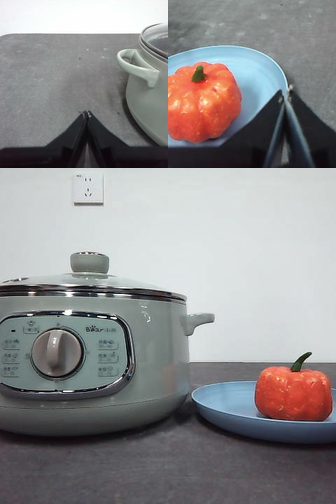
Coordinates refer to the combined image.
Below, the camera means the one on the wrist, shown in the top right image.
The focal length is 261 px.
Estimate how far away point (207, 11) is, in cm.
51.4
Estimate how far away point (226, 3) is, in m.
0.54
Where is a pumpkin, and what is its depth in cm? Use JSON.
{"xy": [200, 102], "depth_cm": 23.0}
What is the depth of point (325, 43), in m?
0.38
